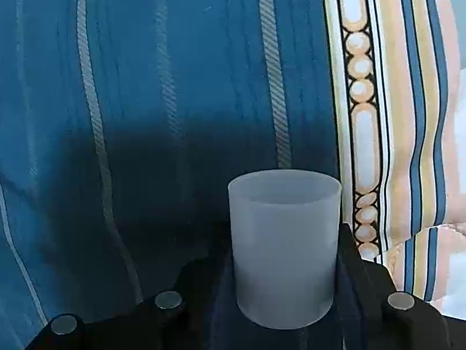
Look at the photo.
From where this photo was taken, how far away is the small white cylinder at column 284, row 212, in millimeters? 84mm
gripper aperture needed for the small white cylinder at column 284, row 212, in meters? 0.029m
